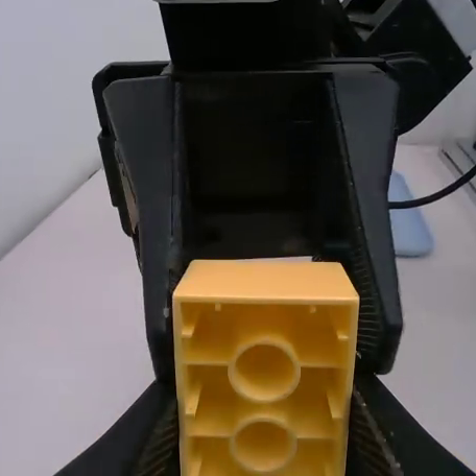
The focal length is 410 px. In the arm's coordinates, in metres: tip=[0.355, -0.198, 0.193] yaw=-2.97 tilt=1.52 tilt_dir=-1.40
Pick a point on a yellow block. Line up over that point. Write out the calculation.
Yellow block: at (266, 377)
Spot straight below the gripper: (263, 377)
Error right in the picture ≈ 0.001 m
Error up in the picture ≈ -0.012 m
Picture right, in the arm's axes = (cos(yaw), sin(yaw)) = (cos(-2.97), sin(-2.97)) = (-0.985, -0.171)
Picture up, in the arm's axes = (-sin(yaw), cos(yaw)) = (0.171, -0.985)
Move = error right × picture right + error up × picture up = 0.001 × (-0.985, -0.171) + (-0.012) × (0.171, -0.985) = (-0.003, 0.012) m
New position = tip + move = (0.355, -0.198) + (-0.003, 0.012) = (0.352, -0.186) m
Distance to move = √((-0.003)² + 0.012²) = 0.012 m
Lined up already (within 0.02 m)? 0.012 < 0.02, so yes
